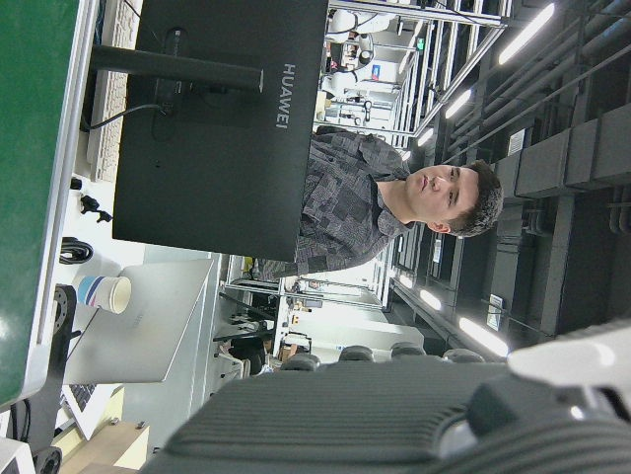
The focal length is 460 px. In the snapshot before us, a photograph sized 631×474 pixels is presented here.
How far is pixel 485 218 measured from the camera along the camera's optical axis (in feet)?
3.504

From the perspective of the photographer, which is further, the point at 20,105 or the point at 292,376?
the point at 20,105

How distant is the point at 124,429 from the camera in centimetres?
99.1

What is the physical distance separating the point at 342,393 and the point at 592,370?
0.046m

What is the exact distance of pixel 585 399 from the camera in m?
0.071

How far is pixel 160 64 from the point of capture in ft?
2.277

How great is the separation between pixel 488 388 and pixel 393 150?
1.201 metres

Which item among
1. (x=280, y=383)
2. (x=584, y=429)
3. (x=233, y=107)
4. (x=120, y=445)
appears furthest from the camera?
(x=120, y=445)

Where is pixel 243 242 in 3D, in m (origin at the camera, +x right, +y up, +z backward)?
(-0.128, -0.003, -0.792)

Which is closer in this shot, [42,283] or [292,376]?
[292,376]

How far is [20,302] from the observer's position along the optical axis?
303mm

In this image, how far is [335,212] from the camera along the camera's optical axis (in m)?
1.166

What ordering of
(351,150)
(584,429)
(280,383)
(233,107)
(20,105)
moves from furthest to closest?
(351,150)
(233,107)
(20,105)
(280,383)
(584,429)

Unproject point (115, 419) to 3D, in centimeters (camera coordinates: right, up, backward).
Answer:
(-44.8, -39.8, -101.8)

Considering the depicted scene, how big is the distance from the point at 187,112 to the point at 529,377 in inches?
30.73

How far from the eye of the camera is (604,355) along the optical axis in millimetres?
79

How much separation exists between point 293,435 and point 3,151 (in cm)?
27.3

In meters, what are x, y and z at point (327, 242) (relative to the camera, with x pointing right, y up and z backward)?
(0.028, -0.005, -1.180)

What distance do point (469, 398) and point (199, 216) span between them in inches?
29.27

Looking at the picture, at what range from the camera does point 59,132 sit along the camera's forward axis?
12.28 inches

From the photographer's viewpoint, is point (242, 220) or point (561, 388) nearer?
point (561, 388)

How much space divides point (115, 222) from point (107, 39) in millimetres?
317

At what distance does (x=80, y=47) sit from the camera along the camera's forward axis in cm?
33.4
